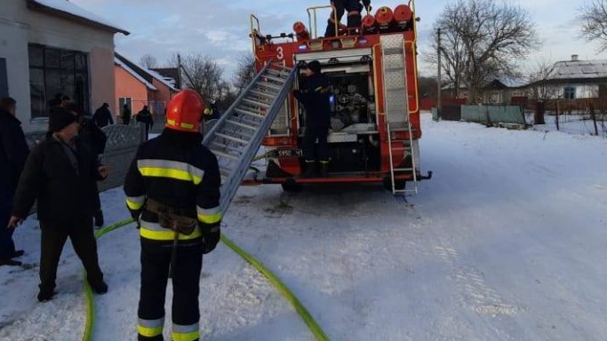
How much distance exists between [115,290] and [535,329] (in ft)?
11.1

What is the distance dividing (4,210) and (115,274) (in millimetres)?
1375

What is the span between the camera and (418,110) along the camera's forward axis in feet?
24.0

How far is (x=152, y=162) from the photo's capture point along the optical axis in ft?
9.93

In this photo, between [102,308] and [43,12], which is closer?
[102,308]

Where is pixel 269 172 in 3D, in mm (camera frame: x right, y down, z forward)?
(-526, 16, 7332)

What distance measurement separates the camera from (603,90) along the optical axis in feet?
74.9

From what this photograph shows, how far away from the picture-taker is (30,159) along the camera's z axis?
12.6 feet

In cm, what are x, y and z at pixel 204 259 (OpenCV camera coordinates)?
(-104, 92, 509)

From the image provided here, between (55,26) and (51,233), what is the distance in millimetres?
10592

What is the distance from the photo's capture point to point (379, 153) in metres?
7.41

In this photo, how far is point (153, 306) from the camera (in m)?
3.08

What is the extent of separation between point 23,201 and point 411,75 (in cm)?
550

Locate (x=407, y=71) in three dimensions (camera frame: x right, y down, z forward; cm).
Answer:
(153, -150, 729)

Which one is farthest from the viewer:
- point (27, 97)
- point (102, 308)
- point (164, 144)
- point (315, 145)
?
point (27, 97)

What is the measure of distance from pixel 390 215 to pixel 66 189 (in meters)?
4.59

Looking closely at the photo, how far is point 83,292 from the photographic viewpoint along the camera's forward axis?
14.1 ft

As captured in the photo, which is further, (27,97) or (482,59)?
(482,59)

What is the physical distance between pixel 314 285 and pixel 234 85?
67500mm

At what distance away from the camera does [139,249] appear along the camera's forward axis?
5581 mm

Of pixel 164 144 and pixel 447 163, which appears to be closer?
pixel 164 144

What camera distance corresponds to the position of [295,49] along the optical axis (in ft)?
24.6

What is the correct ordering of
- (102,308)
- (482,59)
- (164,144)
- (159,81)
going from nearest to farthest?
(164,144), (102,308), (159,81), (482,59)
